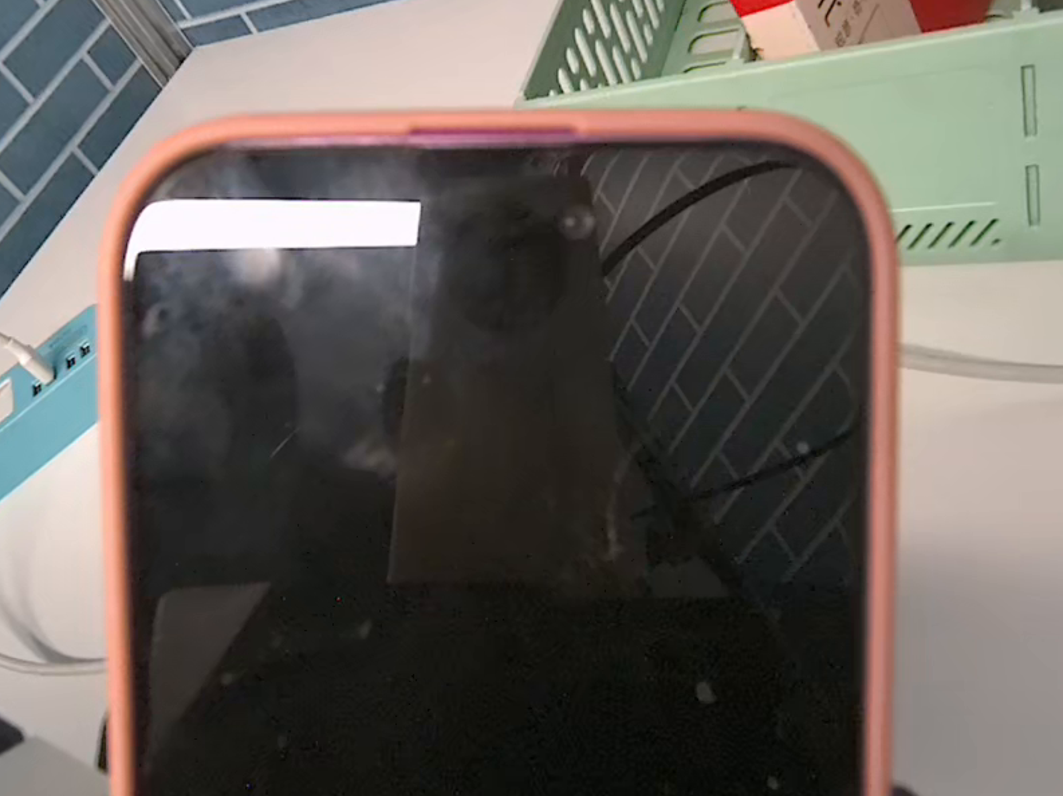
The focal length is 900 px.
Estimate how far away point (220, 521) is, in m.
0.081
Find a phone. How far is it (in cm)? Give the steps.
Position in the image: (503, 355)
Edges: (107, 601), (890, 601)
Apparent size = 890 - 107 = 783 px
True size: about 7.1 cm
Depth = focal length * true size / apparent size = 900 * 7.1 / 783 = 8.2 cm
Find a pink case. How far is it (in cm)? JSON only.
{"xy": [315, 126], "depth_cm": 7.9}
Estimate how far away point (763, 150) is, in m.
0.078
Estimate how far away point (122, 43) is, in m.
0.799
